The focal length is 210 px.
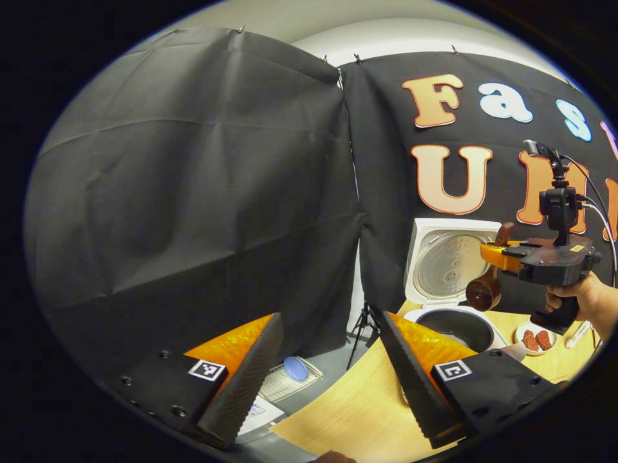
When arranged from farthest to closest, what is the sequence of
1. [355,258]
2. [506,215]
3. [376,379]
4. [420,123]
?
1. [355,258]
2. [420,123]
3. [506,215]
4. [376,379]

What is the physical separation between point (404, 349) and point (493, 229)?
0.416 metres

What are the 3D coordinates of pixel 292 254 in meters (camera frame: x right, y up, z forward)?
(-0.057, -0.091, 0.695)

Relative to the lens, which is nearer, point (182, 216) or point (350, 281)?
point (182, 216)

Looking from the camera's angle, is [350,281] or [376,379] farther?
[350,281]

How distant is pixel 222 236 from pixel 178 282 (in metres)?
0.175

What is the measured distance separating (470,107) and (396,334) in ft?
2.978

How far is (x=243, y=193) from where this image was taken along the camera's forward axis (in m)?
0.525

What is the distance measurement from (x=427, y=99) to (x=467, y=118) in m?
0.212

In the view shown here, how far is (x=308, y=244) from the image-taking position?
0.755 metres

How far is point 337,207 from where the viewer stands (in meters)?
0.876

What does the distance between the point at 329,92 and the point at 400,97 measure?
34.9 centimetres

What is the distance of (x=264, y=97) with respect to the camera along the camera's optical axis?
548 mm

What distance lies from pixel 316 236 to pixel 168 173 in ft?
1.860

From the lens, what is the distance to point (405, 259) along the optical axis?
0.915m

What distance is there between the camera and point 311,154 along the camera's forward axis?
2.320 ft

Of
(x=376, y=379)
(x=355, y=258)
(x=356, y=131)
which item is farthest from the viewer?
(x=355, y=258)

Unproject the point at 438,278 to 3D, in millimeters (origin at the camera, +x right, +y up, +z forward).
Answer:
(308, -131, 412)

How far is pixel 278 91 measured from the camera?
23.17 inches

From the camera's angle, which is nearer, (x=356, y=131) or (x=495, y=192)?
(x=495, y=192)

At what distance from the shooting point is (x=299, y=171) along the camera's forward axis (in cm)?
67.4

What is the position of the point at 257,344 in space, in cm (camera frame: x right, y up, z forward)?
(-3.2, -7.4, 9.9)

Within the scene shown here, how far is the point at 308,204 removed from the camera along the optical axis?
726 mm
